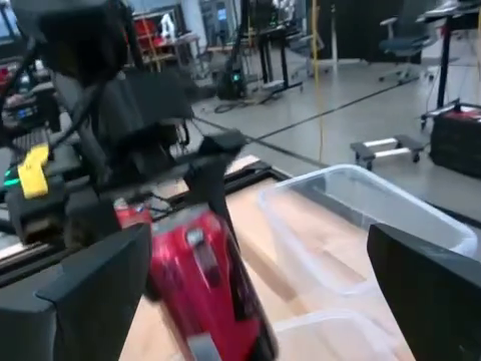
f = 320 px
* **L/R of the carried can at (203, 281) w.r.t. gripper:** left
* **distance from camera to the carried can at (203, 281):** 207 mm
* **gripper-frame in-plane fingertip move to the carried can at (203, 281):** 26 mm to the left / 76 mm down
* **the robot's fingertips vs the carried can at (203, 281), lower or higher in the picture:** higher
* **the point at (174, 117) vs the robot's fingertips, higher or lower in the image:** higher
